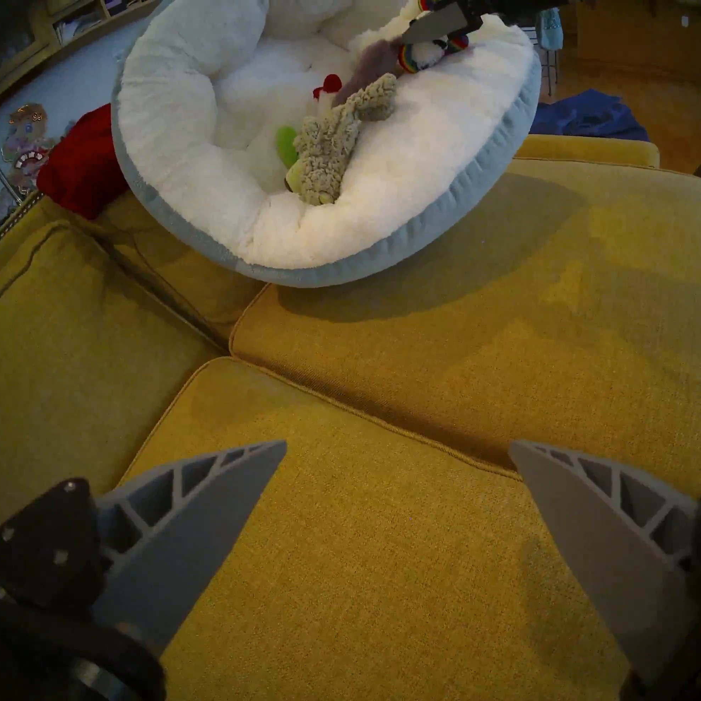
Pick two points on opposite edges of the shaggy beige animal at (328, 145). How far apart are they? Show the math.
Physical span ≈ 12.0 cm
Edge pixels: (299, 193), (366, 87)
Span in the image = √((366 - 299)² + (193 - 87)²) = 125 px
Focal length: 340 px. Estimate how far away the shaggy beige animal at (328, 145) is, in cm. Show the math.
Distance = focal length · physical span / span in the image = 340 · 12.0 / 125 = 32.6 cm
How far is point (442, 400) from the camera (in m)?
0.35
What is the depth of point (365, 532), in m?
0.27
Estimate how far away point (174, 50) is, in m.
0.27
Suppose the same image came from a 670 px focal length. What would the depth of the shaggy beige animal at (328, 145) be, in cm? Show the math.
Distance = focal length · physical span / span in the image = 670 · 12.0 / 125 = 64.3 cm
